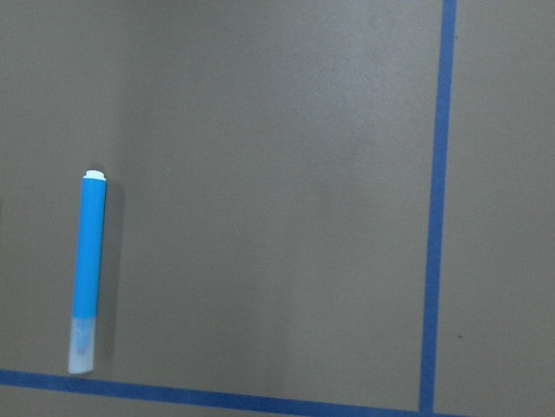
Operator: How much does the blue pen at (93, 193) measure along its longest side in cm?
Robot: Best guess, 13.5 centimetres.
